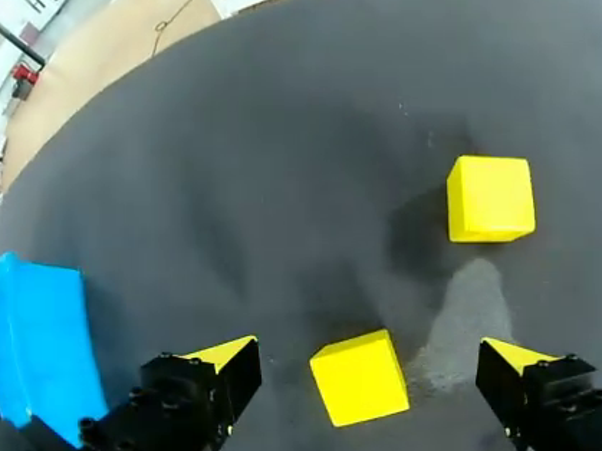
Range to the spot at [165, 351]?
The spot at [165, 351] sits about 153mm away.
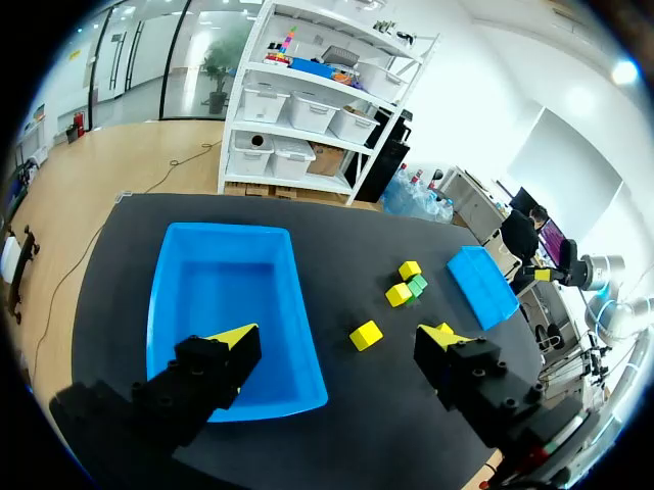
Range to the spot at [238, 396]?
The spot at [238, 396] sits about 186mm away.
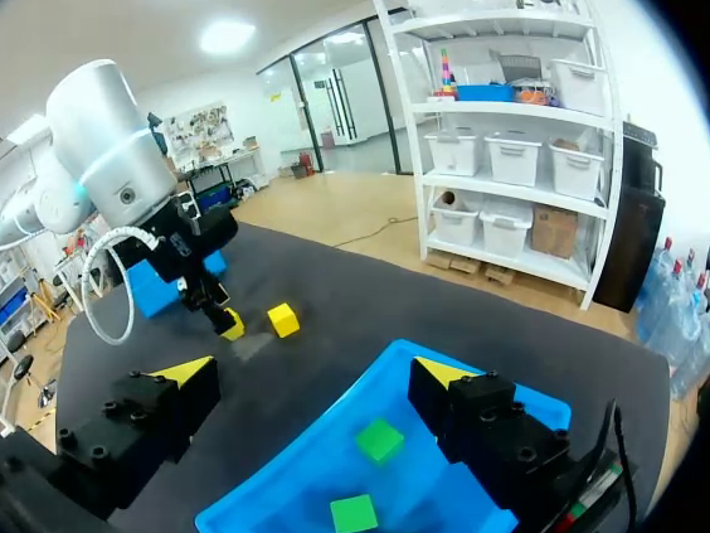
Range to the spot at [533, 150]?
The spot at [533, 150] sits about 934mm away.
